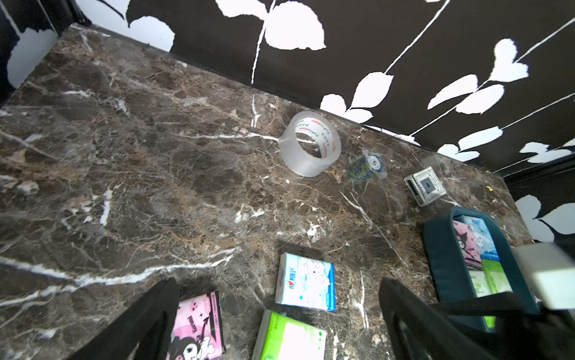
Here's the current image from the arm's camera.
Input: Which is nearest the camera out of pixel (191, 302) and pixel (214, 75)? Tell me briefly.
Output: That would be pixel (191, 302).
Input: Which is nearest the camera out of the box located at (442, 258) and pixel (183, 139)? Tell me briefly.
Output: That would be pixel (183, 139).
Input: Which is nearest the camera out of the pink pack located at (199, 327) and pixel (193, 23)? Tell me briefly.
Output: That would be the pink pack located at (199, 327).
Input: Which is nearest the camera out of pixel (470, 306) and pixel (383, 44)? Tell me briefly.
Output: That would be pixel (470, 306).
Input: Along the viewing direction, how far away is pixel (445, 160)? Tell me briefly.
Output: 55.7 cm or so.
